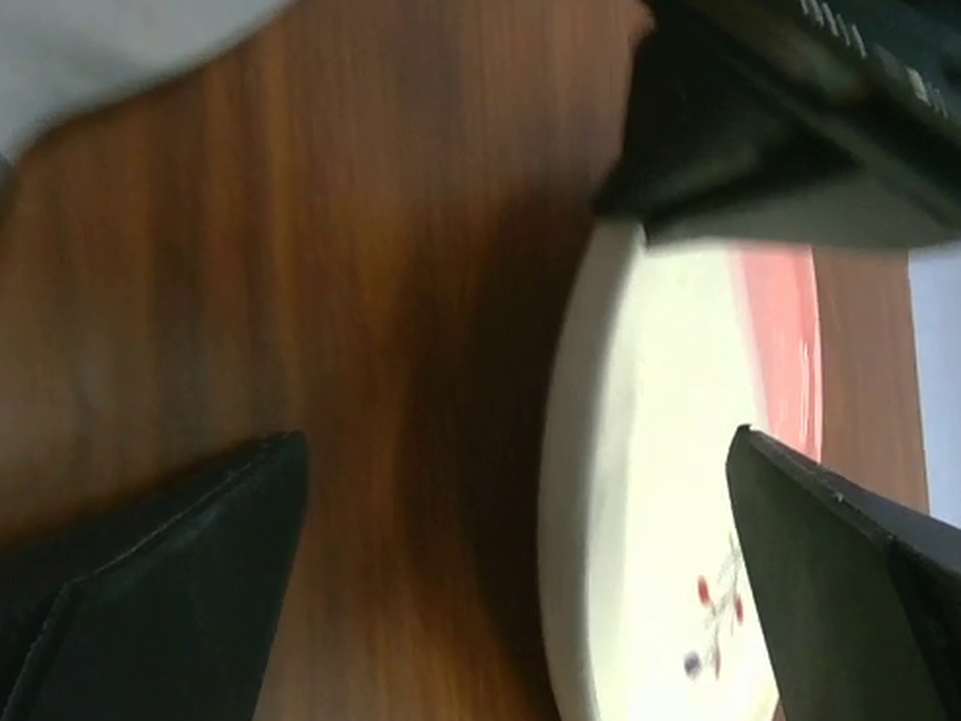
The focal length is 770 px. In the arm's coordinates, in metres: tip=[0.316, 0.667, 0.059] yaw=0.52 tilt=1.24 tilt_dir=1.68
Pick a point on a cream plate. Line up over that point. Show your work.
Cream plate: at (683, 657)
Spot straight below the gripper: (390, 450)
Gap right in the picture ≈ 0.087 m
Gap up in the picture ≈ -0.055 m
Picture right, in the arm's axes = (cos(yaw), sin(yaw)) = (cos(0.52), sin(0.52)) = (0.868, 0.497)
Picture up, in the arm's axes = (-sin(yaw), cos(yaw)) = (-0.497, 0.868)
Move = gap right * picture right + gap up * picture up = 0.087 * (0.868, 0.497) + (-0.055) * (-0.497, 0.868) = (0.103, -0.005) m
Goal = tip + move = (0.316, 0.667) + (0.103, -0.005) = (0.419, 0.662) m
Distance to move = sqrt(0.103^2 + (-0.005)^2) = 0.103 m
Lined up before the move (within 0.02 m)? 0.103 >= 0.02, so no
